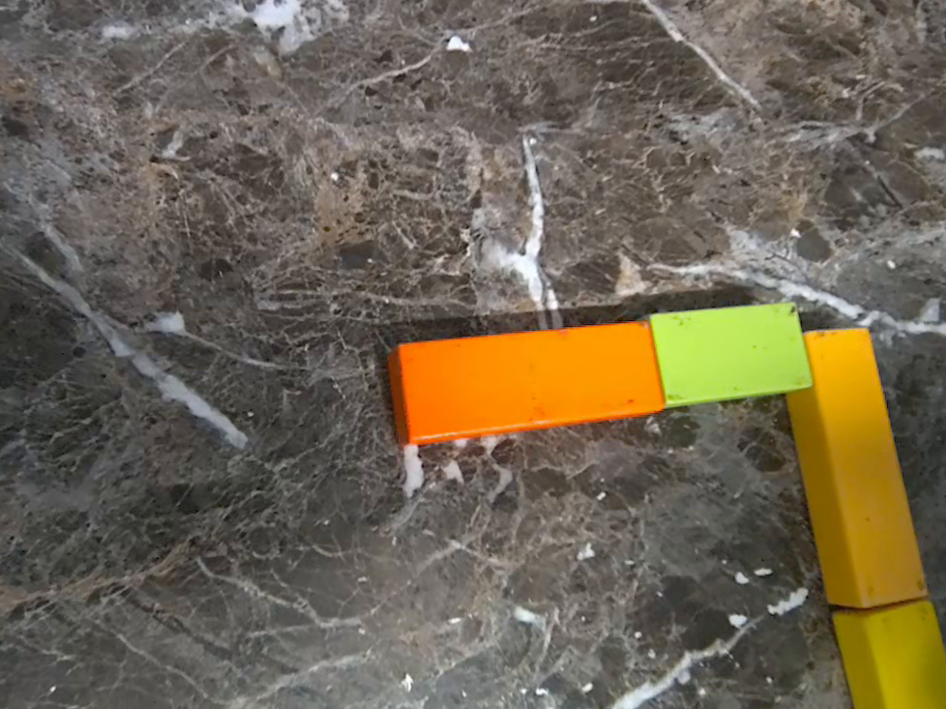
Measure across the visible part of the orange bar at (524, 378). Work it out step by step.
Physical size ≈ 2.9 cm
Endpoints: (519, 333), (531, 428)
Size in the image = √((531 − 519)² + (428 − 333)²) = 96 px
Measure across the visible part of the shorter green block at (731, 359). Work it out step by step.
Physical size ≈ 3.0 cm
Endpoints: (726, 308), (736, 398)
Size in the image = √((736 − 726)² + (398 − 308)²) = 91 px
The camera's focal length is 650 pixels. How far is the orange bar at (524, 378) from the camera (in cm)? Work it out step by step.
Depth = focal length × physical size ÷ size in the image = 650 × 2.9 ÷ 96 = 19.6 cm
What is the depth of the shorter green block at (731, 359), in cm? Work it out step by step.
Depth = focal length × physical size ÷ size in the image = 650 × 3.0 ÷ 91 = 21.4 cm
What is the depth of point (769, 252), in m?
0.253
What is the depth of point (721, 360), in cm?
22.3
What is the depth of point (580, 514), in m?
0.218
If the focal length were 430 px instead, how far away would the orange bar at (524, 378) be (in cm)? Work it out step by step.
Depth = focal length × physical size ÷ size in the image = 430 × 2.9 ÷ 96 = 13.0 cm
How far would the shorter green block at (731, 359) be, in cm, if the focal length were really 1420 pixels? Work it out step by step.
Depth = focal length × physical size ÷ size in the image = 1420 × 3.0 ÷ 91 = 46.8 cm
